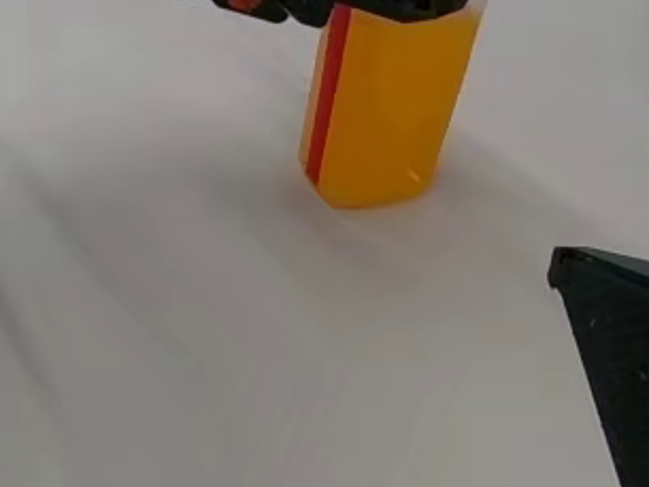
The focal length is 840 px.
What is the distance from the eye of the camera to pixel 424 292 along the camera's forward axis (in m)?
0.34

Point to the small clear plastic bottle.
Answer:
[396,28]

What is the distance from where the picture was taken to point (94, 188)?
359 mm

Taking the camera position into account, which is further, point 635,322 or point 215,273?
point 215,273

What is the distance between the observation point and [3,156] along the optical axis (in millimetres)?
366

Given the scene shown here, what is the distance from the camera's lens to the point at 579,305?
105mm

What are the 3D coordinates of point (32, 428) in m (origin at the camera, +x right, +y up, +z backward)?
(-0.093, -0.059, -0.259)

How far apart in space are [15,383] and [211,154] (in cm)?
15.9

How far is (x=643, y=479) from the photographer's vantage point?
0.299 feet

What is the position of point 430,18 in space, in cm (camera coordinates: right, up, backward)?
(4.0, 8.7, -32.7)

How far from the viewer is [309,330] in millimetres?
316

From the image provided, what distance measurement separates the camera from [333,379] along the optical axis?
299 mm

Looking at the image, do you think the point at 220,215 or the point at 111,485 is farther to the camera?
the point at 220,215

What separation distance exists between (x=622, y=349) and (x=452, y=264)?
26.3cm

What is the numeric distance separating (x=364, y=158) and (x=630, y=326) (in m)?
0.27

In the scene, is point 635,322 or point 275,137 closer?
point 635,322

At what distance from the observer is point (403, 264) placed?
353mm

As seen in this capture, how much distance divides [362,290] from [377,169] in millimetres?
60
